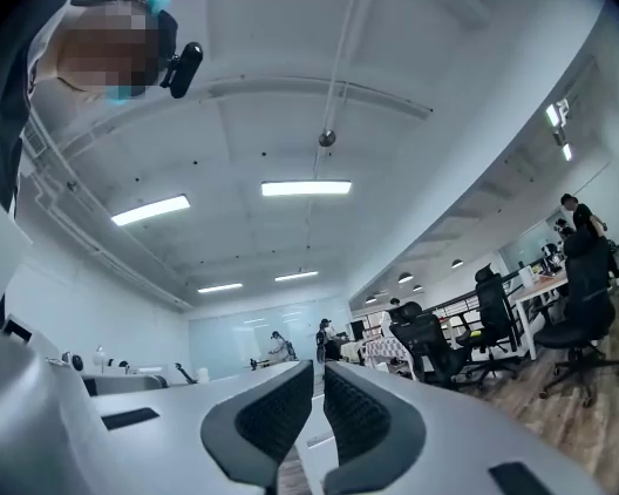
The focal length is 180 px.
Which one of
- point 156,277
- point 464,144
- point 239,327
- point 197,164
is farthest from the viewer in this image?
point 239,327

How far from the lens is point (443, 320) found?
2.093 m

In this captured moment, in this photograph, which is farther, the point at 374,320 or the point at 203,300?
the point at 374,320

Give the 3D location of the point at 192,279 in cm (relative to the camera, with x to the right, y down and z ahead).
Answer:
(-370.9, 93.4, 502.0)

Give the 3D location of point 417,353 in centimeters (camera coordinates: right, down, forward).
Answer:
(97.7, 93.4, 125.0)

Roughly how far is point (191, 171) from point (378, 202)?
141.13 inches

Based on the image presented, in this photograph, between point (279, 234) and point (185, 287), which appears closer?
point (279, 234)

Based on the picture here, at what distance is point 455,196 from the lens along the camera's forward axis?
1.990m

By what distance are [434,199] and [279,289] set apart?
16.327 ft

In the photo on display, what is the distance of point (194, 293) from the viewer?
17.035 feet

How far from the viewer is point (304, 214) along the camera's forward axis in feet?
12.805

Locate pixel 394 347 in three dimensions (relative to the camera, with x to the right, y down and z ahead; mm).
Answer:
(1100, 1278, 1910)

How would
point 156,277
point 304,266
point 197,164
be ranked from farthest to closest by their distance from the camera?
point 304,266, point 156,277, point 197,164

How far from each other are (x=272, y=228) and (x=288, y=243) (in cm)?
81.7

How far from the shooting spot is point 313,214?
394.9 centimetres

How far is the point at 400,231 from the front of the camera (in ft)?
10.439

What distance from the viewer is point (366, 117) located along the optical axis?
90.10 inches

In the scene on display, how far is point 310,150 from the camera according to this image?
2683 mm

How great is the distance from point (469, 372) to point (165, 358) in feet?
19.821

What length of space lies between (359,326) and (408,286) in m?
3.641

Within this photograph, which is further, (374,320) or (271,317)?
(374,320)

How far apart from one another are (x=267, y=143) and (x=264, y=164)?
37.1 centimetres

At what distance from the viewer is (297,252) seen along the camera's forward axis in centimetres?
527.1
